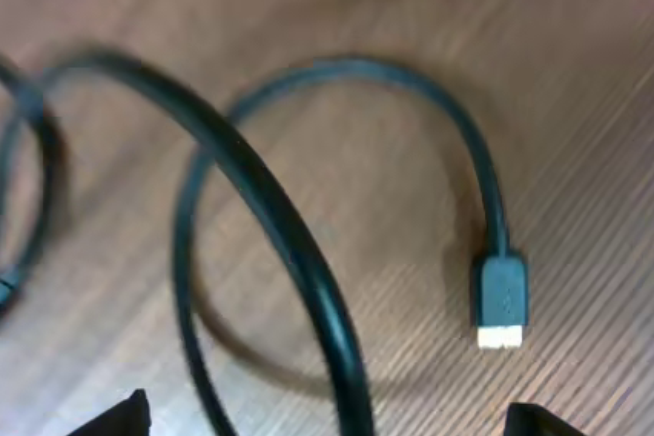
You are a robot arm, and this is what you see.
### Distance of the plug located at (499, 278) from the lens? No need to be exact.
Close to 14 cm.

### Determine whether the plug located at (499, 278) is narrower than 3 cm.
Yes

